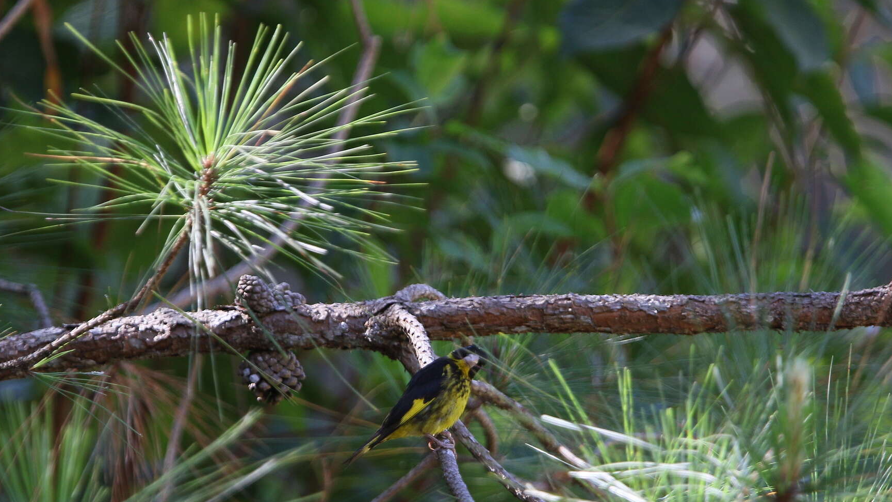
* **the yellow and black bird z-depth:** 715 millimeters
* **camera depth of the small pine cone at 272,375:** 673 millimeters
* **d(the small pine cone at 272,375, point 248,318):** 40 millimeters
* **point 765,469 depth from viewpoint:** 500 millimeters
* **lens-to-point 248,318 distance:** 670 millimeters
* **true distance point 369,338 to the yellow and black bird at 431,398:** 70 millimeters
